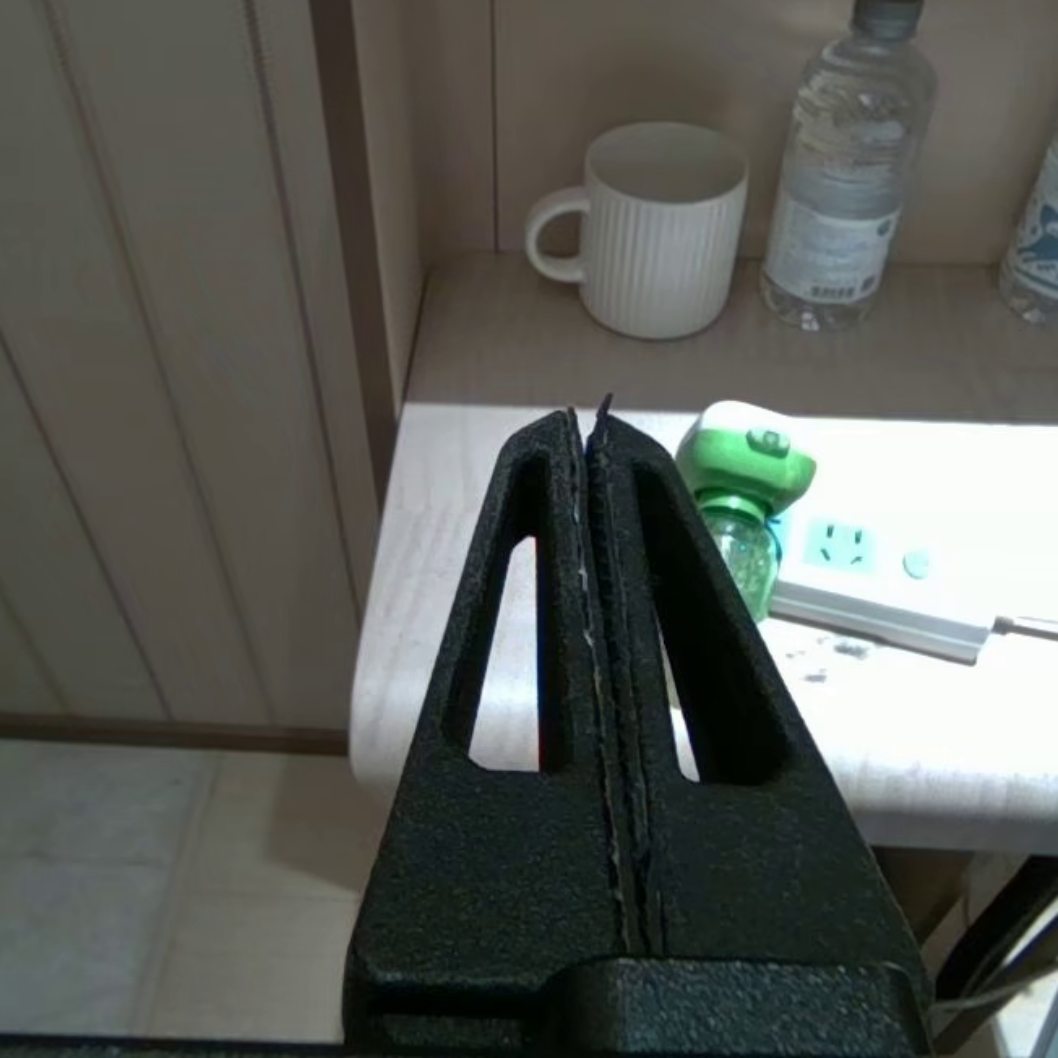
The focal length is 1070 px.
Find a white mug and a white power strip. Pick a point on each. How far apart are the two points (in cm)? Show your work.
White mug: at (653, 229), depth ≈ 57.5 cm
White power strip: at (875, 578), depth ≈ 47.7 cm
Gap in the image plane ≈ 19.8 cm
Depth gap = 57.5 - 47.7 = 9.8 cm
Straight-line distance = √(gap in the image plane² + depth gap²) = √(19.8² + 9.8²) = 22.1 cm
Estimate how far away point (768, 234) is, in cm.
65.7
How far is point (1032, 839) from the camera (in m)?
0.46
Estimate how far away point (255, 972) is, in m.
1.13
